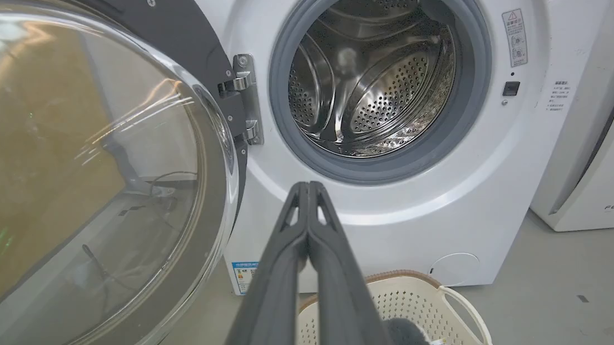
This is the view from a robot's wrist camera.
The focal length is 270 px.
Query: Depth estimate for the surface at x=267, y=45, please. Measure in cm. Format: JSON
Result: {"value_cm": 38.4}
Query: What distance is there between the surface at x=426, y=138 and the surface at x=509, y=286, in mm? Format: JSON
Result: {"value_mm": 468}
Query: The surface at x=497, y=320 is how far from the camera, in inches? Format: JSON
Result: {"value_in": 22.2}
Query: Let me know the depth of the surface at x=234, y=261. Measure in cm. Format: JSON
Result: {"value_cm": 57.3}
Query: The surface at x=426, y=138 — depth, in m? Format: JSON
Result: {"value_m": 0.484}
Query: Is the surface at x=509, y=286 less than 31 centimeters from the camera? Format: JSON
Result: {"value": false}
